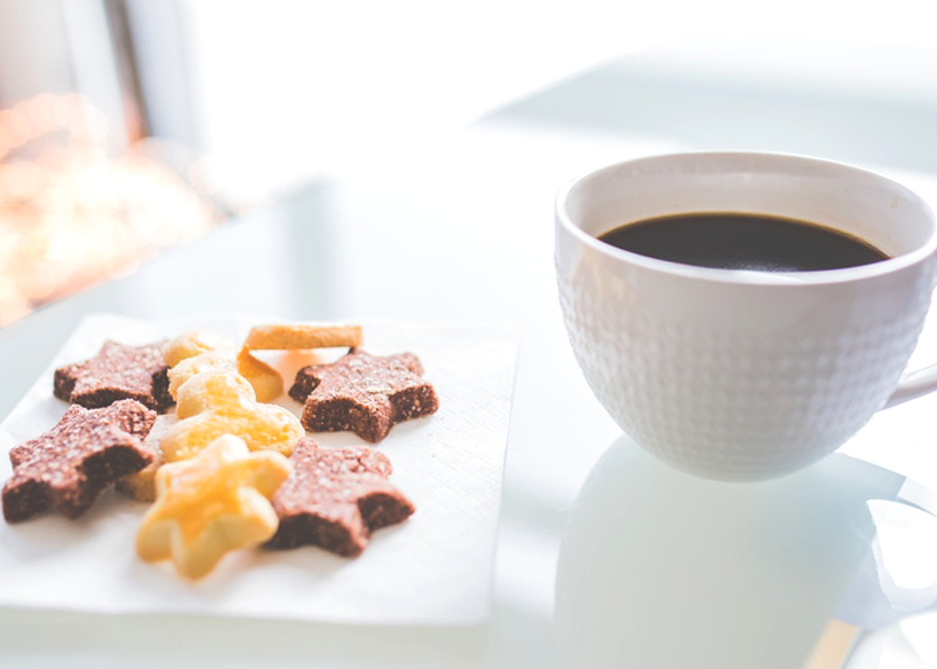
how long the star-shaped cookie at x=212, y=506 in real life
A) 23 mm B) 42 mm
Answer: B
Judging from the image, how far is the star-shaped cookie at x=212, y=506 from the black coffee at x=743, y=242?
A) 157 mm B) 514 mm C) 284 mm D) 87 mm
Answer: A
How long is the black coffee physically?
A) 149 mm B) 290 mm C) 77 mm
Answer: C
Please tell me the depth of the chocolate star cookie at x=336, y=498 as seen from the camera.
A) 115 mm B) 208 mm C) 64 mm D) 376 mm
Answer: D
